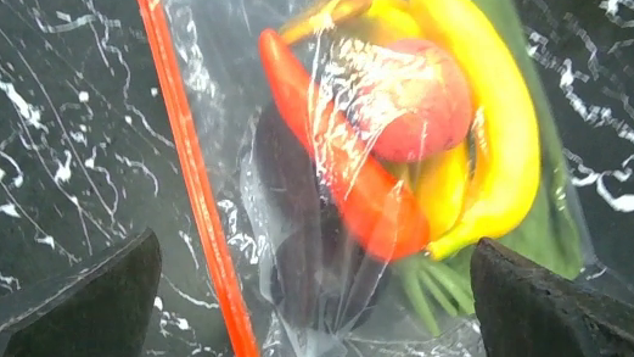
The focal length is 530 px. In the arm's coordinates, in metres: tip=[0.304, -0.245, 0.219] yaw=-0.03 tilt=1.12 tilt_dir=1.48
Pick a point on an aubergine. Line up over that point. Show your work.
Aubergine: pixel (326, 277)
Spot straight below the gripper: (282, 279)
Gap right in the picture: about 0.024 m
Gap up in the picture: about 0.001 m
Picture right, in the arm's axes = (cos(yaw), sin(yaw)) = (cos(-0.03), sin(-0.03)) = (1.000, -0.030)
Picture up, in the arm's axes = (-sin(yaw), cos(yaw)) = (0.030, 1.000)
Move = gap right * picture right + gap up * picture up = 0.024 * (1.000, -0.030) + 0.001 * (0.030, 1.000) = (0.024, 0.000) m
New position = tip + move = (0.304, -0.245) + (0.024, 0.000) = (0.328, -0.245) m
Distance to move = sqrt(0.024^2 + 0.000^2) = 0.024 m
Lined up before the move (within 0.02 m)? 0.024 >= 0.02, so no
